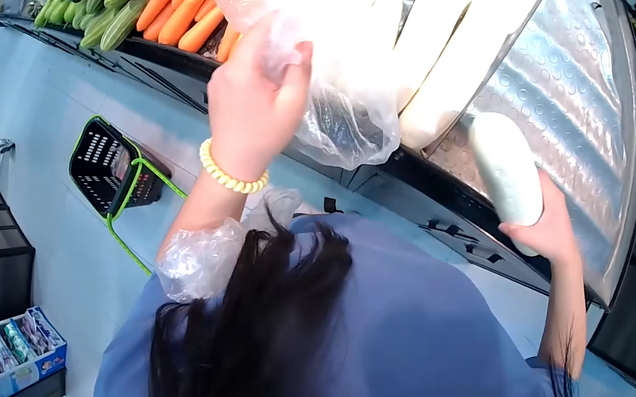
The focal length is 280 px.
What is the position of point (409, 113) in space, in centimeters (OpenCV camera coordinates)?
(14.6, -13.3, 41.6)

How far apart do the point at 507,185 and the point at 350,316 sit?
0.205 m

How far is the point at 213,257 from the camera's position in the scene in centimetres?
21.5

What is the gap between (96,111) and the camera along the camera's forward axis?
5.013 ft

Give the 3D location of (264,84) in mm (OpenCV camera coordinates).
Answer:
(-35, -78, 180)

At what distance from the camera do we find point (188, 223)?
249 mm

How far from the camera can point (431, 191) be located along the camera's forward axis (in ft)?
1.723

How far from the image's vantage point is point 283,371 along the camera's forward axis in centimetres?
13.9

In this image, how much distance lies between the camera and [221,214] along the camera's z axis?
24.0 centimetres

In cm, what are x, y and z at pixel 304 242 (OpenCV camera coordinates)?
(-1.2, 3.8, 24.6)

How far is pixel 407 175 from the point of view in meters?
0.532

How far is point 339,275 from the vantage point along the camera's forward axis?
0.210 m

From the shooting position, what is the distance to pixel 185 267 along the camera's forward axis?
20.4 centimetres
